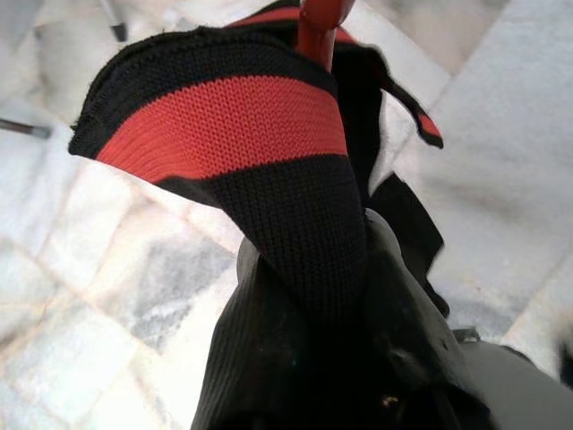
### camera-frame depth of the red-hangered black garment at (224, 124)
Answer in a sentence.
From where the picture was taken, the red-hangered black garment at (224, 124) is about 5.6 cm away.

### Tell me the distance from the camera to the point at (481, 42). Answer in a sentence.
The distance between the lens and the point at (481, 42) is 64.9 cm.

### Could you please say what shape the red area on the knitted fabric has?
A broad, slightly curved band

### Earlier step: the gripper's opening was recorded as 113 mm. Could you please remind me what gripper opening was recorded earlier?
113 mm

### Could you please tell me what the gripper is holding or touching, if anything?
The gripper appears to be touching a black knitted fabric with a red stripe.

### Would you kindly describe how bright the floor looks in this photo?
Bright, with some shadows

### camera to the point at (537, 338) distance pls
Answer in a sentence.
In this image, the depth of the point at (537, 338) is roughly 58.8 cm.

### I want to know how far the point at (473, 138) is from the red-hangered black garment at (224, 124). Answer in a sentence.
The direct distance between the point at (473, 138) and the red-hangered black garment at (224, 124) works out to 68.0 cm.

